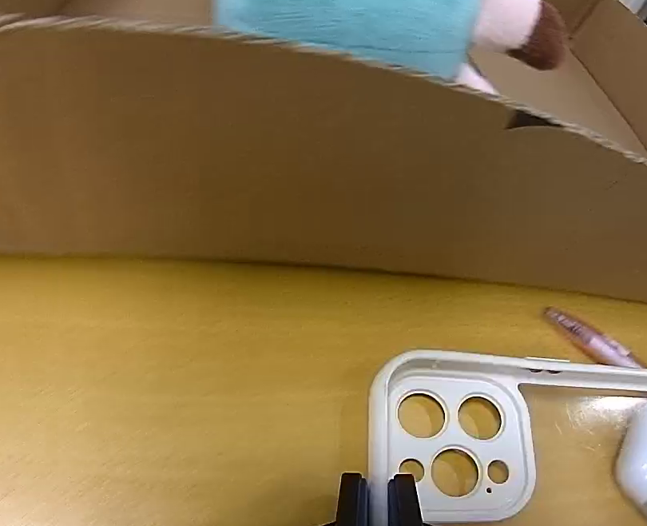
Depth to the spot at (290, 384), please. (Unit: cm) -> 13.3 centimetres
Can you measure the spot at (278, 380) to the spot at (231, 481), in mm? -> 32 millimetres
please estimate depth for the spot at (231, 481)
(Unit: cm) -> 11.2 centimetres
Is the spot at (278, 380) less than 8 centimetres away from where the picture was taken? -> no
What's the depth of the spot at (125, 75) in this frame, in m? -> 0.082 metres
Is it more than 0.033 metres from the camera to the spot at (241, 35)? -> yes
